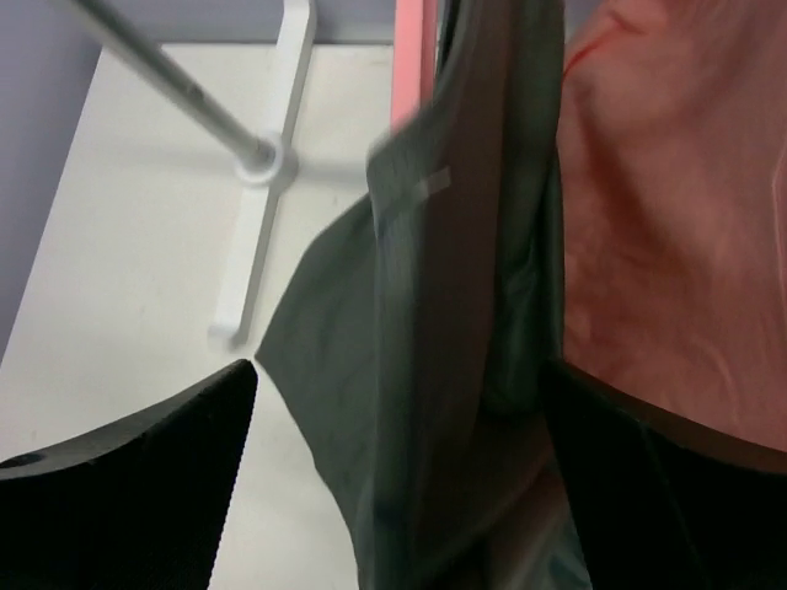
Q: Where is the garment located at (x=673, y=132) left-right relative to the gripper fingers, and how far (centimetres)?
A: 14.6 to the right
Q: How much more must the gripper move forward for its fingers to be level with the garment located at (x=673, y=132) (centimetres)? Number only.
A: 15.3
